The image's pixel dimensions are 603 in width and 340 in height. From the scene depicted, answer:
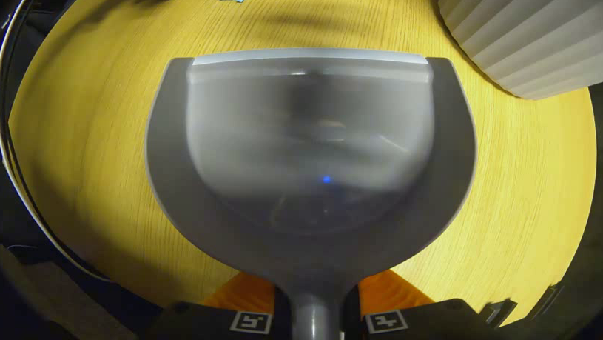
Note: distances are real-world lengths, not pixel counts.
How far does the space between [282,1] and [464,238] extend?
1.126 feet

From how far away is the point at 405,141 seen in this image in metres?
0.150

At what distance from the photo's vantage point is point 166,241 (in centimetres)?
17.9

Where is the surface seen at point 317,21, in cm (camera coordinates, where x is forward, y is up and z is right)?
(16.9, 16.2, 1.3)

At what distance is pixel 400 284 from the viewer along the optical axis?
0.088 meters

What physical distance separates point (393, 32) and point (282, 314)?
0.860ft

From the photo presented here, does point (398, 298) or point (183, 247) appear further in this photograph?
point (183, 247)

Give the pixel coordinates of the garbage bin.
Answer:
(540, 26)

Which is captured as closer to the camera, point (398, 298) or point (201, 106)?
point (398, 298)

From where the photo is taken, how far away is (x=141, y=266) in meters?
0.181

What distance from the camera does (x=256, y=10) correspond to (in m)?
0.170

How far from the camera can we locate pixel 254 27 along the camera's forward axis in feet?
0.562

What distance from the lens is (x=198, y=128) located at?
0.153 meters

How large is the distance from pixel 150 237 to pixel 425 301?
0.783ft

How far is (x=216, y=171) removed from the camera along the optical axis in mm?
153

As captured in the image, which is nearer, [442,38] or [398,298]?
[398,298]

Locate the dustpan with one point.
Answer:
(311, 159)

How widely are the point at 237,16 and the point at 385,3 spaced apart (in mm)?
166

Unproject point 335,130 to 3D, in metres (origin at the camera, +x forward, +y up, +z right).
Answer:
(0.153, 0.031, 0.023)

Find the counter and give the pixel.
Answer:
[89,122]
